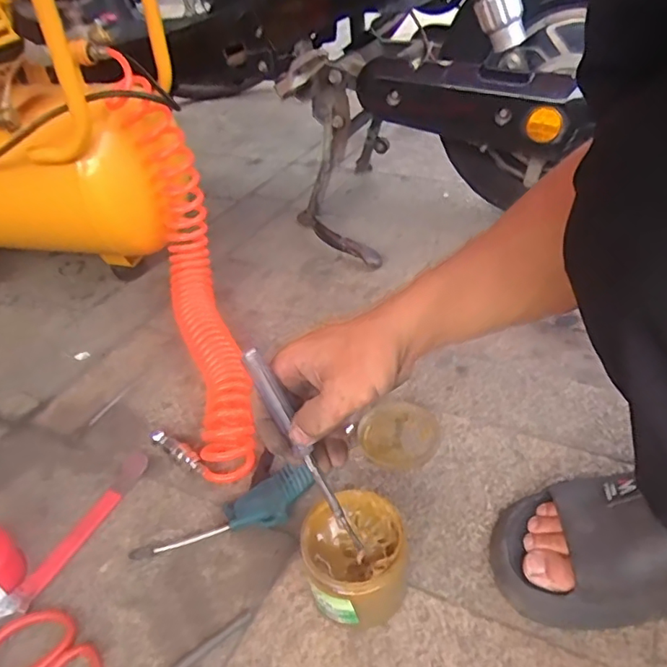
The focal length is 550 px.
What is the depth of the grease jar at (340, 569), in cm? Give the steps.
Edge pixels: (356, 489), (356, 627)
Real span ≈ 11.4 cm
Span in the image = 627 - 489 = 138 px
Distance from the camera = focal length · real span / span in the image = 550 · 11.4 / 138 = 45.4 cm
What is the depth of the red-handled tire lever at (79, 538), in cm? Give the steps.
Edge pixels: (145, 454), (21, 602)
Real span ≈ 19.0 cm
Span in the image = √((145 - 21)² + (602 - 454)²) = 193 px
Distance from the camera = focal length · real span / span in the image = 550 · 19.0 / 193 = 54.1 cm
